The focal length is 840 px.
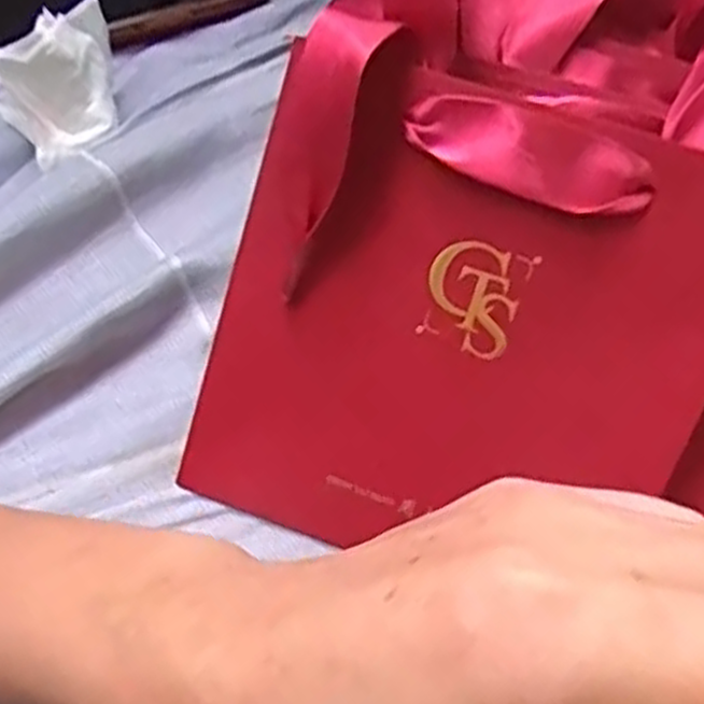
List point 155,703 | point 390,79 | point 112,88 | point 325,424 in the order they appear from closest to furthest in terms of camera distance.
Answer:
point 155,703 → point 390,79 → point 325,424 → point 112,88

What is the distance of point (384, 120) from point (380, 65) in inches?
0.55

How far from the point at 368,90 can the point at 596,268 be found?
0.077 meters

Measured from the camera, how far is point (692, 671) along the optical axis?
103mm

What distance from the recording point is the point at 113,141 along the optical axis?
0.345 m

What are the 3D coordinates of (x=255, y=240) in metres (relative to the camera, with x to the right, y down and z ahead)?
(-0.029, -0.032, 0.252)

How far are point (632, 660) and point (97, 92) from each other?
12.20 inches

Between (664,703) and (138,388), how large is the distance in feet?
0.737

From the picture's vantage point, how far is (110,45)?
1.208 feet

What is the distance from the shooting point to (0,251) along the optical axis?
12.08 inches

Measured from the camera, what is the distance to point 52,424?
0.921 ft

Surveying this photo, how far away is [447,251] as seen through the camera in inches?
9.53

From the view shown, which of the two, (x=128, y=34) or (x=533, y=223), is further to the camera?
(x=128, y=34)

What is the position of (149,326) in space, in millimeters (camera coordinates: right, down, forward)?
(-74, -9, 302)

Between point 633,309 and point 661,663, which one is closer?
point 661,663

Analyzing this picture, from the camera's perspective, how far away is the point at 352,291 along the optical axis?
248mm

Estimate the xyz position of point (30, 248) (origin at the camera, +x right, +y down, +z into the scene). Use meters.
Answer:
(-0.121, -0.038, 0.313)

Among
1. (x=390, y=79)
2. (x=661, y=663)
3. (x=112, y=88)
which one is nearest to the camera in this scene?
(x=661, y=663)

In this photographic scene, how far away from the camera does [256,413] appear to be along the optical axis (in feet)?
0.847

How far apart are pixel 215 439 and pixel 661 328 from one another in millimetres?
133

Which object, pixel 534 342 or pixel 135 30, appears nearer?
pixel 534 342

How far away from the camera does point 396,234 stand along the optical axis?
24.5 centimetres
